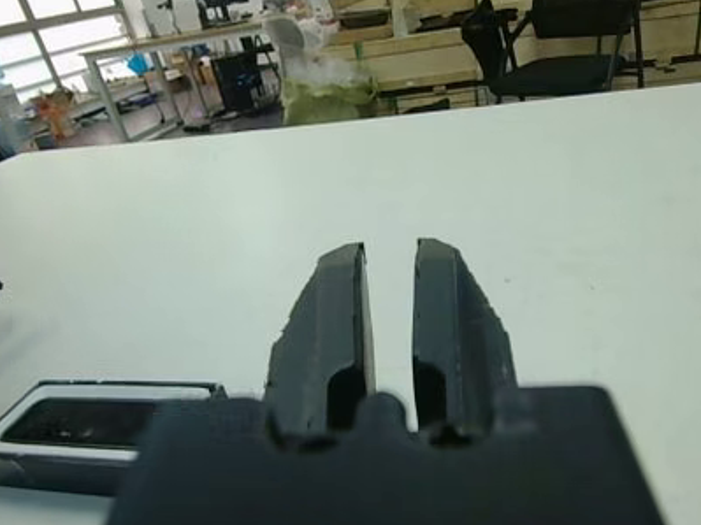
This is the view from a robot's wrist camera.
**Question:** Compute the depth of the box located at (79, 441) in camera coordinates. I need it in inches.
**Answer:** 9.0in.

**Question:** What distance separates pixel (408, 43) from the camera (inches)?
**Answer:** 101.9in from the camera.

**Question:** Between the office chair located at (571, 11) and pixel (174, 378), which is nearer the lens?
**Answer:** Pixel (174, 378), it seems.

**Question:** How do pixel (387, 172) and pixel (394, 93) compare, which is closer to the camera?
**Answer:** Pixel (387, 172) is closest.

